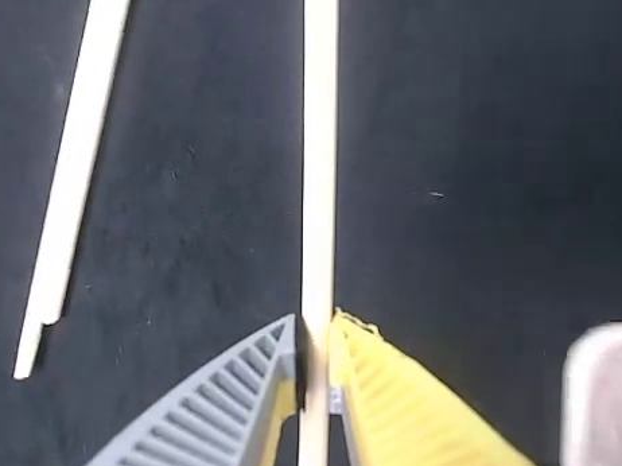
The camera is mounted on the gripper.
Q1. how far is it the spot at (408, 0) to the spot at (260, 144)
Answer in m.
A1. 0.069 meters.

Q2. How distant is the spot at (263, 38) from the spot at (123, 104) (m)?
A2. 0.053 meters.

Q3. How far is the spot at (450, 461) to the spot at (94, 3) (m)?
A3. 0.186 meters.

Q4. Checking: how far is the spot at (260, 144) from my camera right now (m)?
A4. 0.214 meters.

